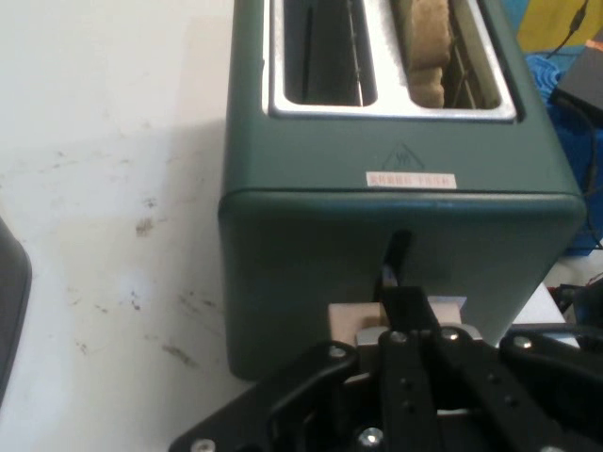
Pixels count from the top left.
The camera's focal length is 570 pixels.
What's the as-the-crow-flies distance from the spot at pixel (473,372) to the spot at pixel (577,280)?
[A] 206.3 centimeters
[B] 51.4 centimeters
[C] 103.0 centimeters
C
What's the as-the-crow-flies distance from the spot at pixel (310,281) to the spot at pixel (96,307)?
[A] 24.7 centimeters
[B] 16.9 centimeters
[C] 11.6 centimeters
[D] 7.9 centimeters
B
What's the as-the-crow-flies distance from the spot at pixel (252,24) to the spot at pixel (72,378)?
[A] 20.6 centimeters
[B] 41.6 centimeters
A
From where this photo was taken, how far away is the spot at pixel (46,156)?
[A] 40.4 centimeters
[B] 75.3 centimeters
A
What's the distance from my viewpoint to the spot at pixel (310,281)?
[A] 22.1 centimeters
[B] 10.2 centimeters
A
